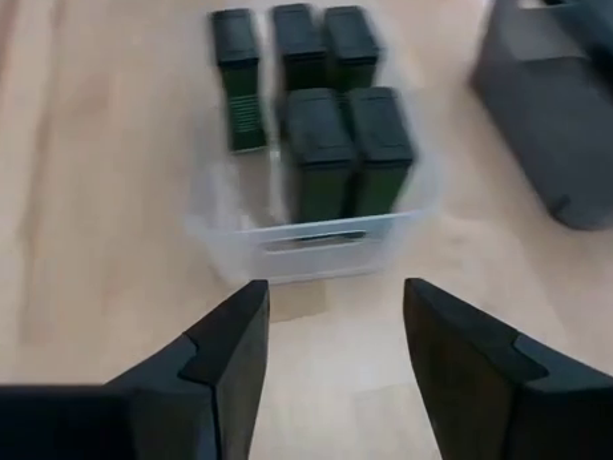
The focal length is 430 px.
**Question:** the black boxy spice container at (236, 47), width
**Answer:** 2.3 cm

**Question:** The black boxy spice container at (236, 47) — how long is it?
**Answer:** 9.6 cm

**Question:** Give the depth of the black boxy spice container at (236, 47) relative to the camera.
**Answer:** 27.0 cm

